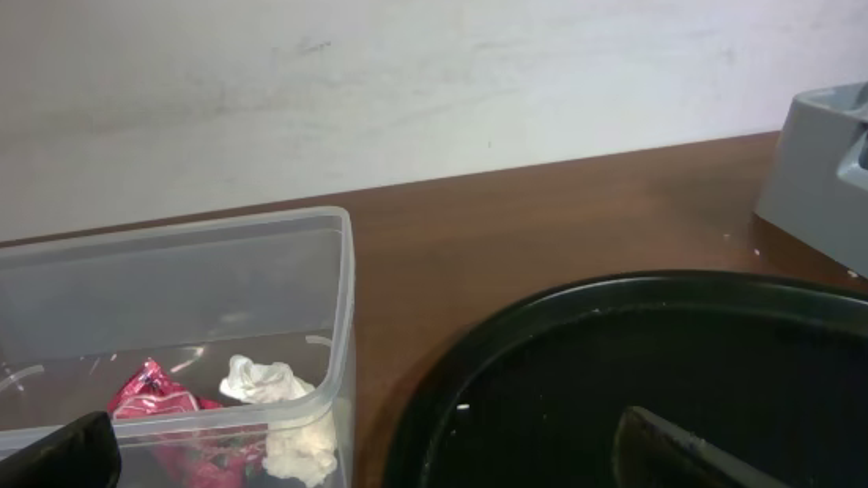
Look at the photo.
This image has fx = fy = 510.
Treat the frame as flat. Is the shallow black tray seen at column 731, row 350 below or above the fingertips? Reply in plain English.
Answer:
The shallow black tray seen at column 731, row 350 appears above the fingertips in the frame.
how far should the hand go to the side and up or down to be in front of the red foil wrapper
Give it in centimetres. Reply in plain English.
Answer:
You point straight at the red foil wrapper after moving 6.9 cm left and 10.3 cm down.
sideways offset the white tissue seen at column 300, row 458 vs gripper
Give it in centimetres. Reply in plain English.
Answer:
Seen from the wrist camera, the white tissue seen at column 300, row 458 is offset from the fingertips by 3.0 cm left.
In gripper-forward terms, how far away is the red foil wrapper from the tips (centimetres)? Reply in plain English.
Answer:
Only counting the approach direction, the red foil wrapper is forward of the fingertip plane by 8.7 cm.
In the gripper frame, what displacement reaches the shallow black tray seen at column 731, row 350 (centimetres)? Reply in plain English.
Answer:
Measured from the fingertips in the gripper's frame, the shallow black tray seen at column 731, row 350 lies 22.7 cm right, 12.0 cm down and 18.9 cm forward.
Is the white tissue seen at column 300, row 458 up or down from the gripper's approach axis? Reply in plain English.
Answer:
To aim directly at the white tissue seen at column 300, row 458, the end effector must shift, in its own frame, down.
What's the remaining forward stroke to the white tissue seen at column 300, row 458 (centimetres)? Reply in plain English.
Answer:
In the pointing direction, the distance still to close between the jaws and the white tissue seen at column 300, row 458 is 9.2 cm.
